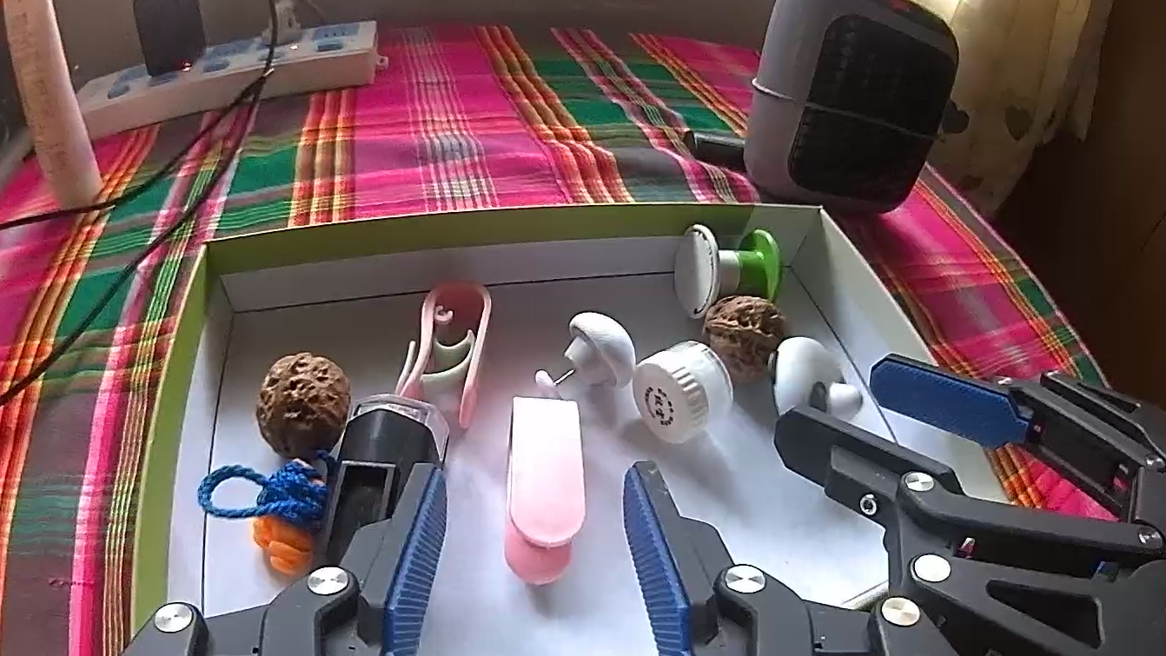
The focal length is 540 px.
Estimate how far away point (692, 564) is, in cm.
8.1
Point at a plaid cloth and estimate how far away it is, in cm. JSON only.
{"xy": [447, 134], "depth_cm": 27.2}
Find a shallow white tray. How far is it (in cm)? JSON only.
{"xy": [843, 255], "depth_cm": 19.0}
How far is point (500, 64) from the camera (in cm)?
34.8
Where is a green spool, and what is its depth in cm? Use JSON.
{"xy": [730, 268], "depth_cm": 18.0}
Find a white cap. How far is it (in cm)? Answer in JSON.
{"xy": [684, 390], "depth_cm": 14.3}
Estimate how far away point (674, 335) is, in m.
0.190
